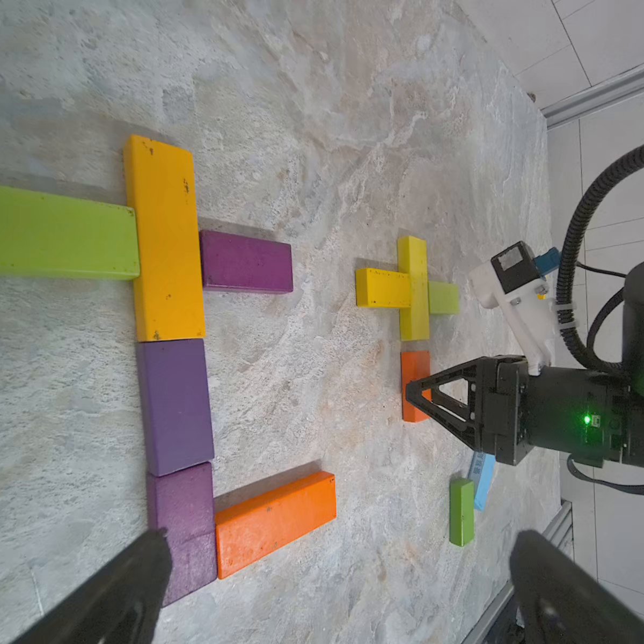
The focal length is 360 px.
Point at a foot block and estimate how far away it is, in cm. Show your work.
Location: (172, 363)
Opposite edges: (169, 341), (181, 469)
Size in the image = √((181 - 169)² + (469 - 341)²) = 129 px
Physical size ≈ 5.9 cm
Depth = focal length × physical size / size in the image = 360 × 5.9 / 129 = 16.5 cm
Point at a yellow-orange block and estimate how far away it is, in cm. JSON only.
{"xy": [158, 164], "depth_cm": 17.1}
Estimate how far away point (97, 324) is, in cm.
16.4
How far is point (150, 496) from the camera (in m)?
0.170
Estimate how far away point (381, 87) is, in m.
0.319
